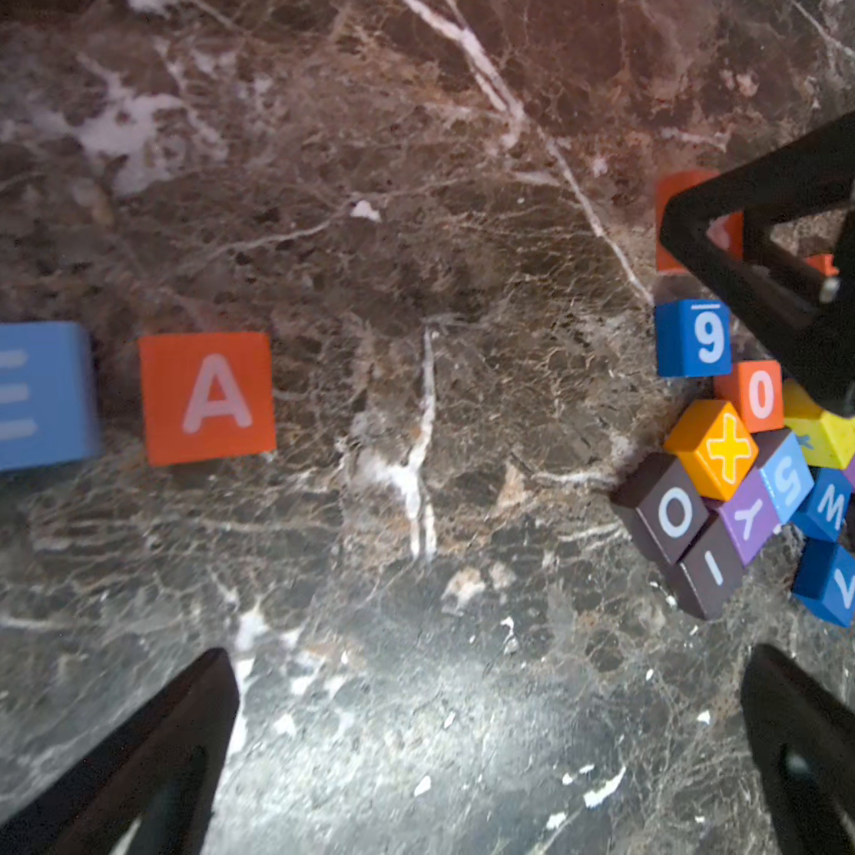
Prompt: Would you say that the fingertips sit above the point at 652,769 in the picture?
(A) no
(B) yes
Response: (B)

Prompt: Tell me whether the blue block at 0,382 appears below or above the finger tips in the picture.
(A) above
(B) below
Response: (A)

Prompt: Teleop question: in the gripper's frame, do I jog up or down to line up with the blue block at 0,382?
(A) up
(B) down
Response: (A)

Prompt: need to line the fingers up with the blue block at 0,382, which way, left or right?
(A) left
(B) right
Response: (A)

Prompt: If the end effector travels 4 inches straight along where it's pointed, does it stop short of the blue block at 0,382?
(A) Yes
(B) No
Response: (B)

